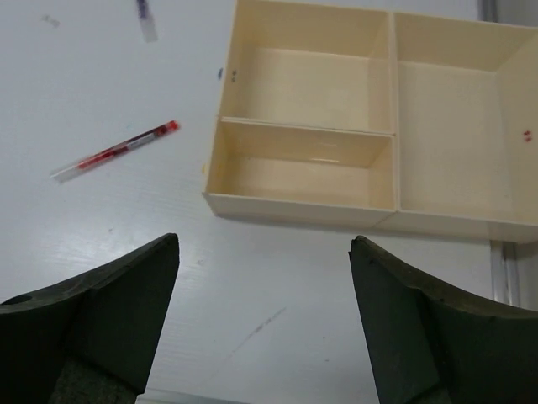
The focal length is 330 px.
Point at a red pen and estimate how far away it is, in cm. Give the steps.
Location: (79, 167)
Endpoints: (55, 178), (177, 124)
Size in pixels = sqrt((177 - 55)^2 + (178 - 124)^2) = 133 px
True size ≈ 14.1 cm
Distance from the camera = focal length * true size / size in pixels = 330 * 14.1 / 133 = 35.0 cm
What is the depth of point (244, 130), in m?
0.31
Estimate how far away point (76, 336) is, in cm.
7.5
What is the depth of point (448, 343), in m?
0.06
